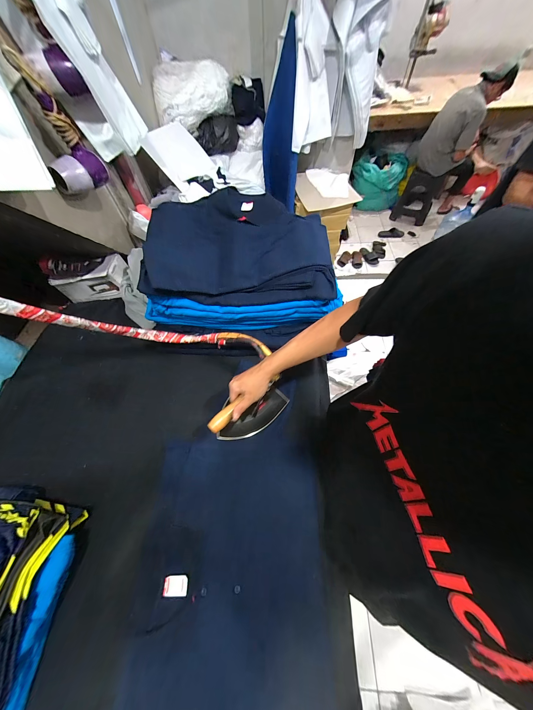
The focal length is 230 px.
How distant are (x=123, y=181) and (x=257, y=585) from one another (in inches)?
47.91

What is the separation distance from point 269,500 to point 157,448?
1.109 feet

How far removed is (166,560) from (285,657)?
28.1 cm

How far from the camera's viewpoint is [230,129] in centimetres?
105.7

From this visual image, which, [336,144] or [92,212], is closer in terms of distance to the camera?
[92,212]

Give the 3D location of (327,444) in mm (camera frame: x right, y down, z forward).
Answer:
(161, 235, 600)

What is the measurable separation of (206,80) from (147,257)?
0.92m

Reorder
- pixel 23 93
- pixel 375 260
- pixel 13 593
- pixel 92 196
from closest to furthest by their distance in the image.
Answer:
pixel 13 593 → pixel 23 93 → pixel 92 196 → pixel 375 260

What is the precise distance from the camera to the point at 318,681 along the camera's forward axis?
1.326 ft

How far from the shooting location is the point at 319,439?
60.6cm

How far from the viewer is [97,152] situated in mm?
667

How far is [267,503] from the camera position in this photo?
1.785 feet

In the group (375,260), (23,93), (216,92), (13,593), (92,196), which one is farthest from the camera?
(375,260)

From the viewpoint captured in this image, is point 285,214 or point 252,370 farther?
point 285,214

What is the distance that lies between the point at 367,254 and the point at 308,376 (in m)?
2.06

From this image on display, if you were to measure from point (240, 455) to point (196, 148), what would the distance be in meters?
1.23

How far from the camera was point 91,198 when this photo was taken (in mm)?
688

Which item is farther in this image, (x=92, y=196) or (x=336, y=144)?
(x=336, y=144)

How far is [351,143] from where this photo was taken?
128.2 centimetres

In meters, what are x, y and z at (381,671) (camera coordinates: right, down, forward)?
(0.457, 1.259, 0.906)

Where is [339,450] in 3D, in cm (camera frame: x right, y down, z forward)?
(18.9, 24.9, 59.2)

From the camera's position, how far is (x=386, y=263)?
86.59 inches

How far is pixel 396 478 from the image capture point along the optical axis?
223 millimetres
